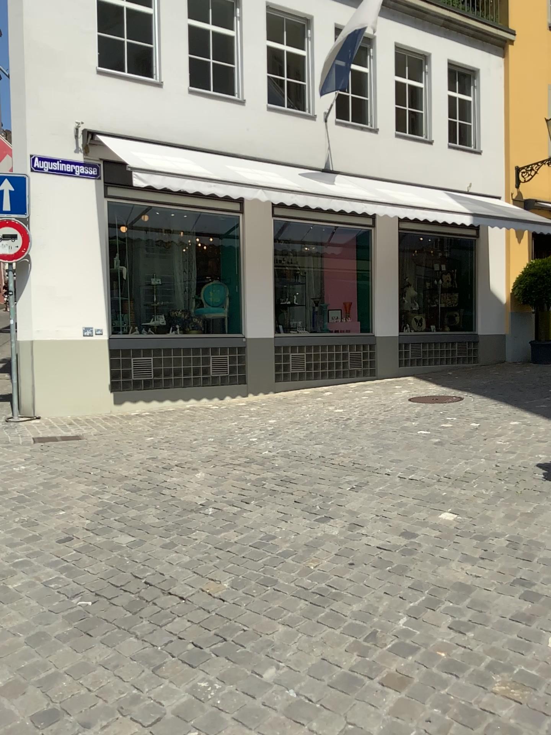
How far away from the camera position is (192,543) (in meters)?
3.52

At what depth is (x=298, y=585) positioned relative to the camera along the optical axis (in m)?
2.94

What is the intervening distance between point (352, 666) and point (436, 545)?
1.28 metres

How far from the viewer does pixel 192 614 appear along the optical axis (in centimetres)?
267

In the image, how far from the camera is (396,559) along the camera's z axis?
322cm

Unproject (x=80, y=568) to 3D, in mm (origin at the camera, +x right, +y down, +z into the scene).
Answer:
(-1022, 1057, 3178)

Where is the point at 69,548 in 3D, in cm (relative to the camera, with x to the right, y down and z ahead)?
(-118, 104, 345)

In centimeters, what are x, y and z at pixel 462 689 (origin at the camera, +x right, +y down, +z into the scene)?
(65, 113, 214)

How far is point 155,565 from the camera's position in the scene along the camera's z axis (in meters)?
3.19

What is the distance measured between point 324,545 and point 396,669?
1186 millimetres

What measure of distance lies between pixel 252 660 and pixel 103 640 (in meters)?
0.63

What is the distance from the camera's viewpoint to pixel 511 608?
270 cm

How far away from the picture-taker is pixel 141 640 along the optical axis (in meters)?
2.47

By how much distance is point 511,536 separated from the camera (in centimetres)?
353

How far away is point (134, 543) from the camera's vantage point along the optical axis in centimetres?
352
